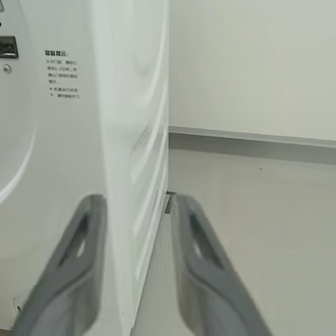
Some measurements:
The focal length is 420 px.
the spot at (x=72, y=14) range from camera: 32.4 cm
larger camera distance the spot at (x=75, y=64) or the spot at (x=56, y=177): the spot at (x=56, y=177)
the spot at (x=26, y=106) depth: 39.1 cm
